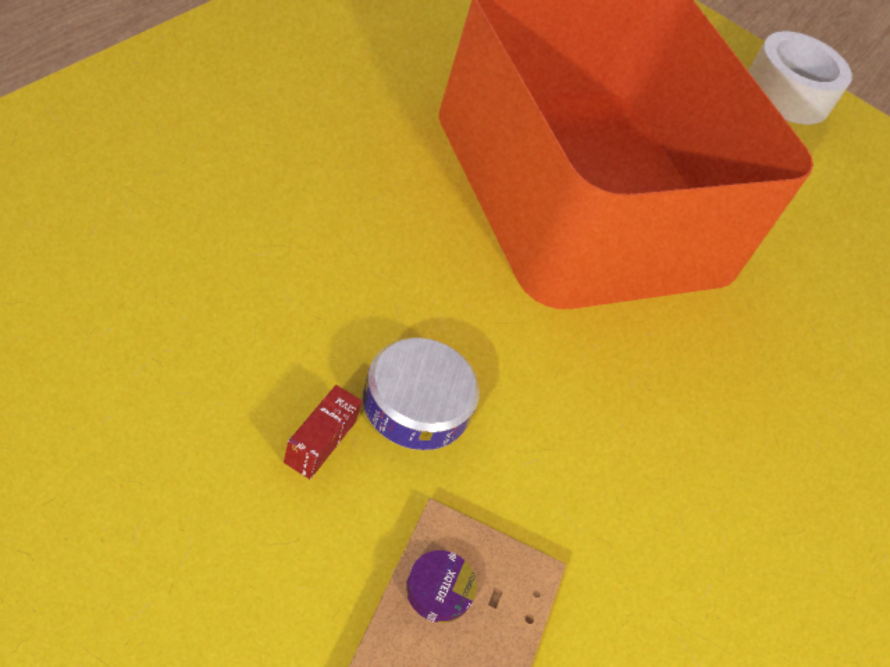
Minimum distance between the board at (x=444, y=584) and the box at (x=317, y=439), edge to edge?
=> 7.8 cm
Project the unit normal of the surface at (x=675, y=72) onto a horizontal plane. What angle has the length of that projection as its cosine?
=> 0 degrees
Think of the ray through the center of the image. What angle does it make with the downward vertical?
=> 40 degrees
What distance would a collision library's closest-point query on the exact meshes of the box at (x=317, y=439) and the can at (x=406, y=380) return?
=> 0.9 cm
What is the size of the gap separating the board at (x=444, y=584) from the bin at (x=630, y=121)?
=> 23.1 cm
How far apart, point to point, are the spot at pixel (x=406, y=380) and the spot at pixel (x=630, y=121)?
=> 46.8 cm
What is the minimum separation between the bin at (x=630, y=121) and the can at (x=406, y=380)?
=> 12.1 cm
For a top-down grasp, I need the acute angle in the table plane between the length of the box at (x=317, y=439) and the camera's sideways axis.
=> 61 degrees
